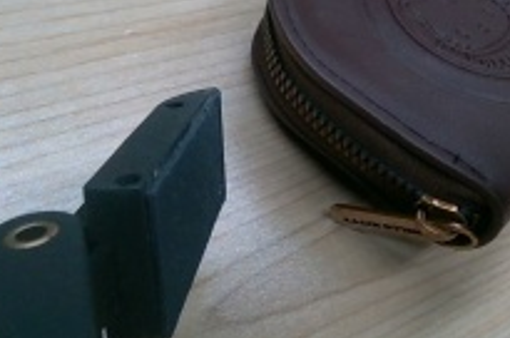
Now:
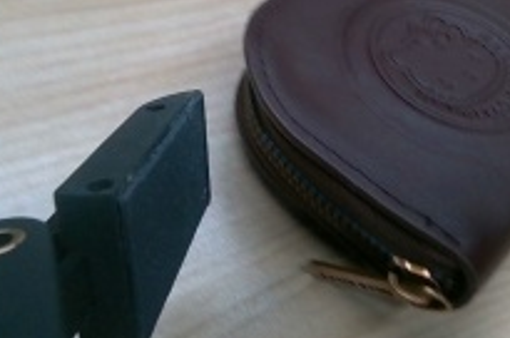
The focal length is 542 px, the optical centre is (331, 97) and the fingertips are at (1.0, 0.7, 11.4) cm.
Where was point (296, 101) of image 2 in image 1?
[321, 46]
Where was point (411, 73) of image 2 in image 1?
[429, 23]
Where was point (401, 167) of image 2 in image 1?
[426, 109]
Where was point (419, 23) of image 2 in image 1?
out of view
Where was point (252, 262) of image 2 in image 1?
[275, 208]
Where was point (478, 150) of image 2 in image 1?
[497, 95]
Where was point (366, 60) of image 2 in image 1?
[385, 10]
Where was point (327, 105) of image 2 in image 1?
[351, 50]
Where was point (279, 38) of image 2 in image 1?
out of view
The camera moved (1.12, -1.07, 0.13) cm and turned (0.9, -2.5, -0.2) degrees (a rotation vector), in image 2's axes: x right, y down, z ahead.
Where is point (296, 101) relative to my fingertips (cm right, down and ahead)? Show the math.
Match in image 1: (321, 46)
Lens distortion: small
Corrected for the turn = (321, 46) rotated by (-0.9, 2.5, 0.2) degrees = (345, 55)
Disparity in x = 345 - 296 = 49 px
Pixels from centre = 345 - 331 = 14 px
Depth = (focal length * move right - pixels from centre * move ahead) / disparity = (542 * 1.12 - 14 * 0.13) / 49 = (607.04 - 1.82) / 49 = 605.22 / 49 = 12.4 cm
Right of the camera = (x - centre x) * depth / focal length = (296 - 331) * 12.4 / 542 = -0.8 cm
Down from the camera = (y - centre y) * depth / focal length = (101 - 97) * 12.4 / 542 = 0.1 cm
From the fingertips = (right, down, depth) - fingertips = (-0.8, 0.1, 12.4) - (1.0, 0.7, 11.4) = (-1.8, -0.6, 1.0) cm
Between the fingers? maybe
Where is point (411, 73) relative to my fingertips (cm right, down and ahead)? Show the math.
Match in image 1: (429, 23)
Lens distortion: small
Corrected for the turn = (429, 23) rotated by (-0.9, 2.5, 0.2) degrees = (454, 31)
Disparity in x = 454 - 411 = 43 px
Pixels from centre = 454 - 331 = 123 px
Depth = (focal length * move right - pixels from centre * move ahead) / disparity = (542 * 1.12 - 123 * 0.13) / 43 = (607.04 - 15.99) / 43 = 591.05 / 43 = 13.7 cm
Right of the camera = (x - centre x) * depth / focal length = (411 - 331) * 13.7 / 542 = 2.0 cm
Down from the camera = (y - centre y) * depth / focal length = (73 - 97) * 13.7 / 542 = -0.6 cm
From the fingertips = (right, down, depth) - fingertips = (2.0, -0.6, 13.7) - (1.0, 0.7, 11.4) = (1.0, -1.3, 2.3) cm
Between the fingers? no
